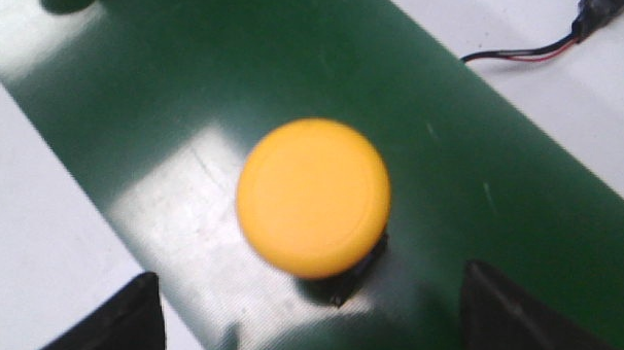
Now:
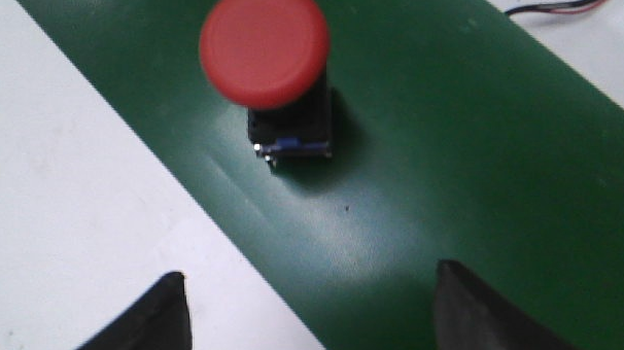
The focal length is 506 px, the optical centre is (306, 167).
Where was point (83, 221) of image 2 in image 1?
[14, 260]
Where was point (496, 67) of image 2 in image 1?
[449, 111]
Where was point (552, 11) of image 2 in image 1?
[511, 58]
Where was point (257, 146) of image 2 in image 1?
moved
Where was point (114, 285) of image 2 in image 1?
[41, 331]
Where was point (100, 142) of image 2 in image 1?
[40, 174]
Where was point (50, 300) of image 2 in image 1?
out of view
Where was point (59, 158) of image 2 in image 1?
out of view
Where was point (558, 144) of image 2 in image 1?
[511, 194]
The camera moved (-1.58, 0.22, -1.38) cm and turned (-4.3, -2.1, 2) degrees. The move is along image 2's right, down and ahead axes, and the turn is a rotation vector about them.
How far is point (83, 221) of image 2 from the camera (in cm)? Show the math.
In image 1: (14, 260)
Lens distortion: small
Corrected for the turn = (14, 260) rotated by (4.3, 2.1, -2) degrees = (44, 229)
Shift in x = 44 − 83 = -39 px
Pixels from centre = 44 − 306 = -262 px
Depth = (focal length × move right − pixels from centre × move ahead) ÷ shift = (506 × (-1.58) − (-262) × (-1.38)) ÷ (-39) = (-799.48 − 361.56) ÷ (-39) = -1161.04 ÷ (-39) = 29.8 cm
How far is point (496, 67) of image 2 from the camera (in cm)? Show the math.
In image 1: (449, 111)
Lens distortion: small
Corrected for the turn = (449, 111) rotated by (4.3, 2.1, -2) degrees = (468, 66)
Shift in x = 468 − 496 = -28 px
Pixels from centre = 468 − 306 = 162 px
Depth = (focal length × move right − pixels from centre × move ahead) ÷ shift = (506 × (-1.58) − 162 × (-1.38)) ÷ (-28) = (-799.48 − (-223.56)) ÷ (-28) = -575.92 ÷ (-28) = 20.6 cm
